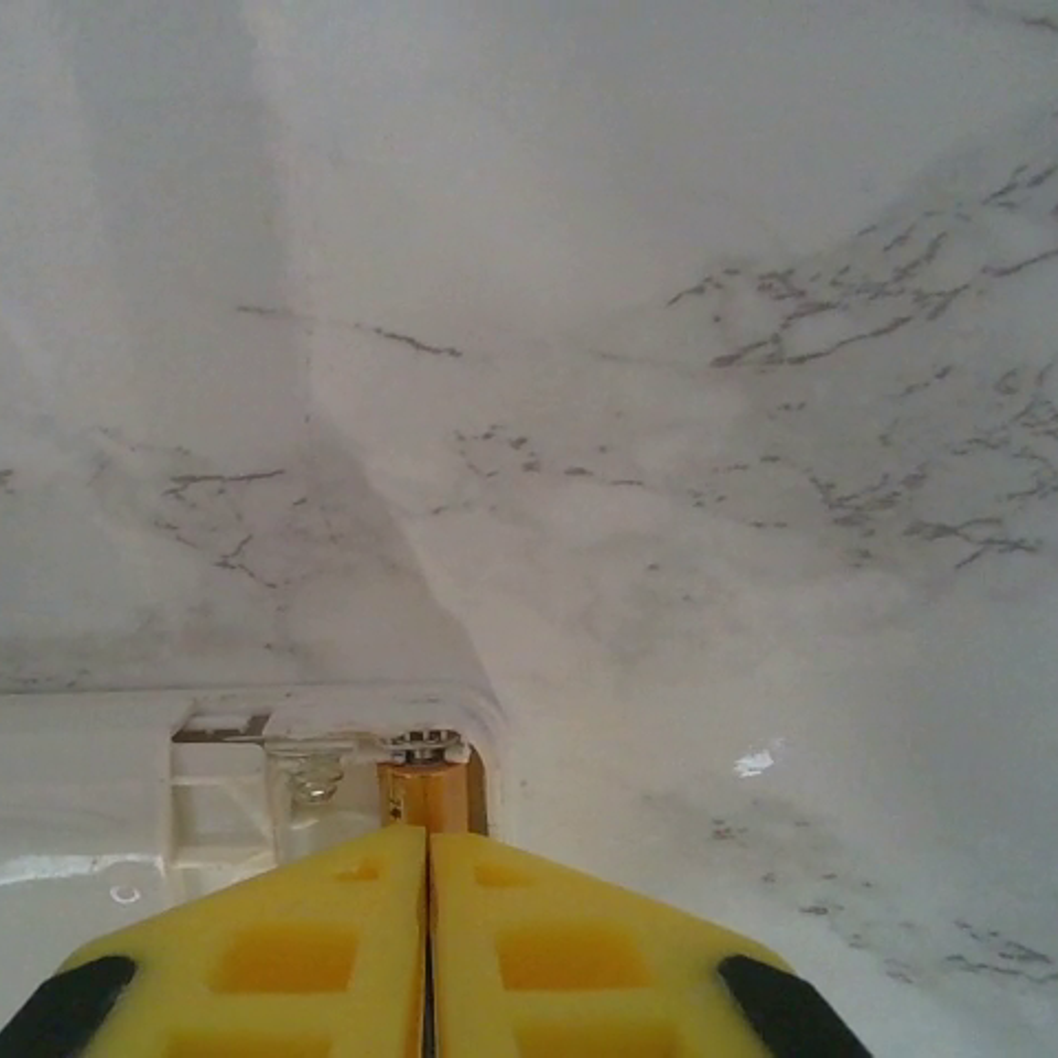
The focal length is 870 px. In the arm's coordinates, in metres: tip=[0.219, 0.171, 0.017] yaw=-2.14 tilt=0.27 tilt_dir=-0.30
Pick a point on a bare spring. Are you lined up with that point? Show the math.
Bare spring: pixel (298, 772)
Where the gripper would land: (438, 815)
Error right in the image ≈ -0.014 m
Error up in the image ≈ 0.011 m
Image right, in the arm's axes = (cos(yaw), sin(yaw)) = (cos(-2.14), sin(-2.14)) = (-0.539, -0.842)
Image up, in the arm's axes = (-sin(yaw), cos(yaw)) = (0.842, -0.539)
Move = error right · image right + error up · image up = -0.014 · (-0.539, -0.842) + 0.011 · (0.842, -0.539) = (0.017, 0.006) m
Target = tip + move = (0.219, 0.171) + (0.017, 0.006) = (0.236, 0.177) m
Distance to move = √(0.017² + 0.006²) = 0.018 m
Lined up (within 0.02 m)? 0.018 < 0.02, so yes
